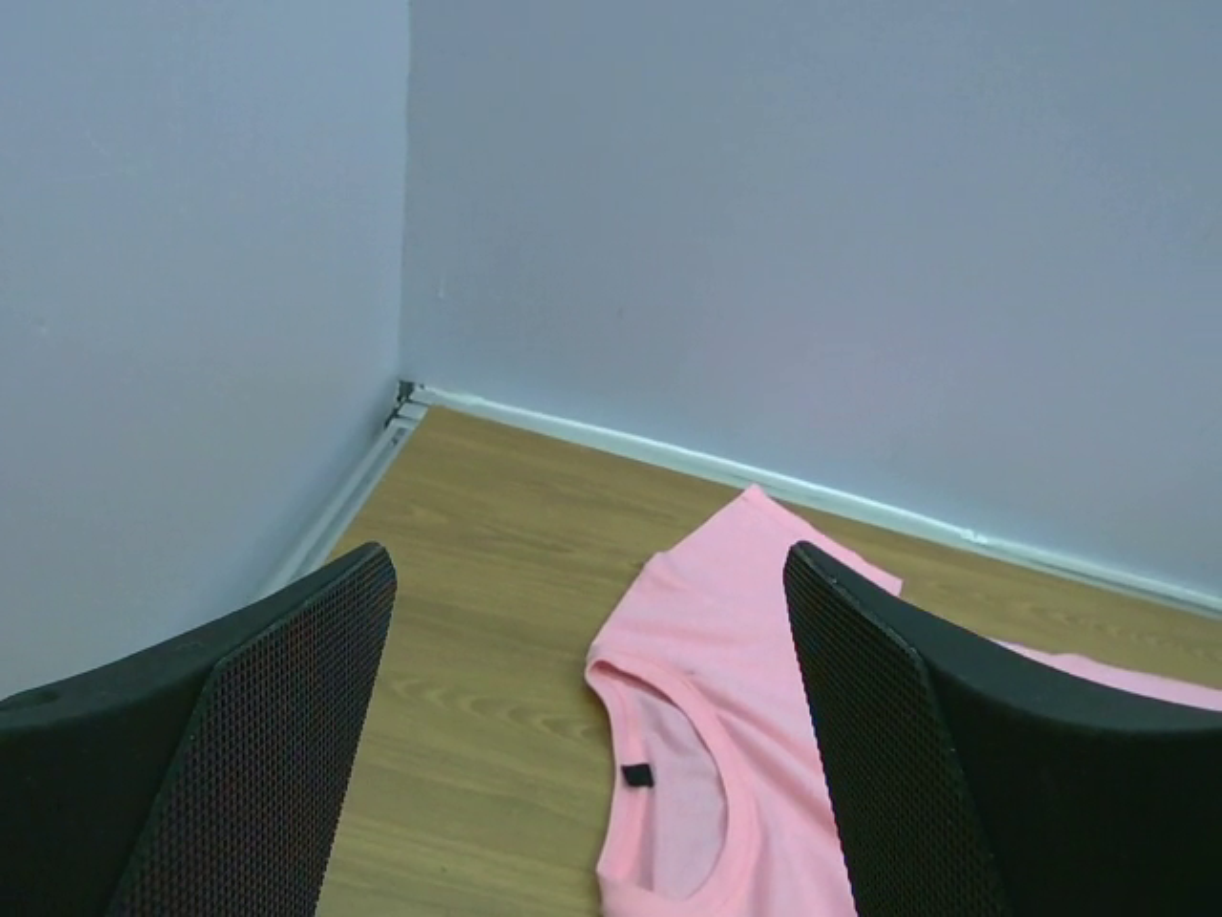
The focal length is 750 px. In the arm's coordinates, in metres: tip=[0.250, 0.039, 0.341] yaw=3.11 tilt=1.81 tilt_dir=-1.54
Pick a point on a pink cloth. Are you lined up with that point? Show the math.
Pink cloth: at (694, 677)
Spot straight below the gripper: below the picture
Offset right in the picture ≈ 0.135 m
Offset up in the picture ≈ 0.239 m
Picture right, in the arm's axes = (cos(yaw), sin(yaw)) = (cos(3.11), sin(3.11)) = (-1.000, 0.032)
Picture up, in the arm's axes = (-sin(yaw), cos(yaw)) = (-0.032, -1.000)
Move = offset right × picture right + offset up × picture up = 0.135 × (-1.000, 0.032) + 0.239 × (-0.032, -1.000) = (-0.143, -0.235) m
Goal = tip + move = (0.250, 0.039) + (-0.143, -0.235) = (0.107, -0.196) m
Distance to move = √((-0.143)² + (-0.235)²) = 0.275 m
Lined up (within 0.02 m)? 0.275 ≥ 0.02, so no
